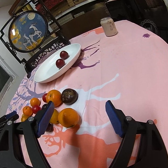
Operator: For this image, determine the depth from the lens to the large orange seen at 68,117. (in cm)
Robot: Close to 13.8 centimeters.
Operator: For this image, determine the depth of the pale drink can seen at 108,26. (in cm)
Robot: Close to 30.5 centimeters.
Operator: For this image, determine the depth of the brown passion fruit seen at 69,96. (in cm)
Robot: Close to 19.0 centimeters.
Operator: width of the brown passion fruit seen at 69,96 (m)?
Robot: About 0.041 meters, judging by the image.
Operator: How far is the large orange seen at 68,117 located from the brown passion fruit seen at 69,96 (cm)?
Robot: roughly 6.0 centimeters
